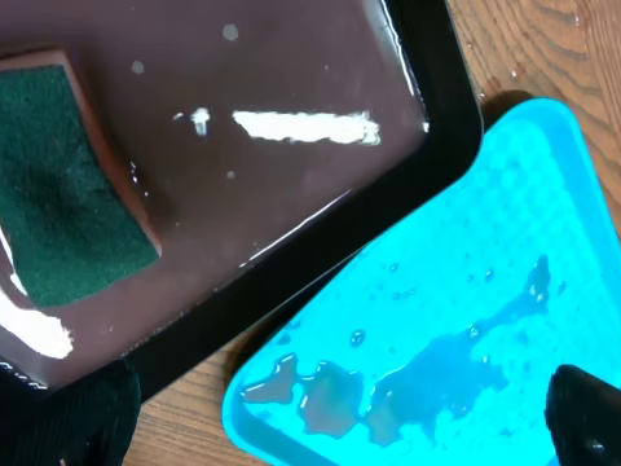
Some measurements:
**Looking at this photo, is the dark maroon black-rimmed tray at (303,181) or the green sponge at (44,181) farther from where the picture was taken? Tell me briefly.**
The dark maroon black-rimmed tray, I'd say.

**Report the depth value at the surface at (383,447). Tell me briefly.**
Estimated at 13.2in.

**From where this photo was taken, how far away is the surface at (201,192)? Tell me briefly.**
Looks like 8.4in.

**How far away does the surface at (268,78) sit from the point where this was shot? Tell me briefly.**
8.1in from the camera.

**how much further back is the surface at (510,294) compared to the surface at (69,332)
Tell me briefly.**
4.1in more distance.

**Distance of the surface at (69,332) relative to the dark maroon black-rimmed tray at (303,181)? Tell me briefly.**
Close to 5.5in.

**How far away does the surface at (519,188) sit from the point where this was shot? Tell me briefly.**
Maybe 11.1in.

**What's the depth of the surface at (388,255) in this frame? Tell me briefly.**
Looks like 10.4in.

